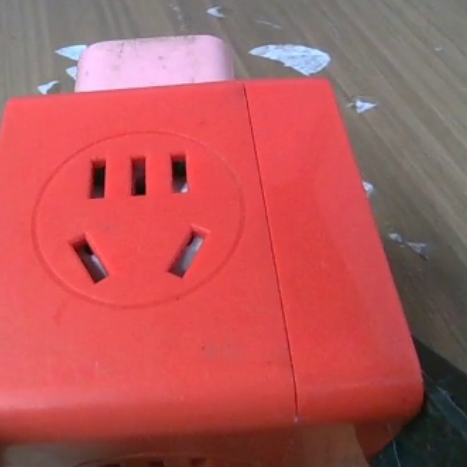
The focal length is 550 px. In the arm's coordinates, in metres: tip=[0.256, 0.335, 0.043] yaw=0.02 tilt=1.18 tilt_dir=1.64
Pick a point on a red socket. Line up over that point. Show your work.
Red socket: at (153, 275)
Spot straight below the gripper: (185, 354)
Offset right in the picture ~ -0.001 m
Offset up in the picture ~ 0.000 m
Picture right, in the arm's axes = (cos(yaw), sin(yaw)) = (cos(0.02), sin(0.02)) = (1.000, 0.020)
Picture up, in the arm's axes = (-sin(yaw), cos(yaw)) = (-0.020, 1.000)
Move = offset right * picture right + offset up * picture up = -0.001 * (1.000, 0.020) + 0.000 * (-0.020, 1.000) = (-0.001, 0.000) m
Goal = tip + move = (0.256, 0.335) + (-0.001, 0.000) = (0.255, 0.335) m
Length of the move = sqrt((-0.001)**2 + 0.000**2) = 0.001 m
Lined up to begin with (within 0.02 m)? 0.001 < 0.02, so yes
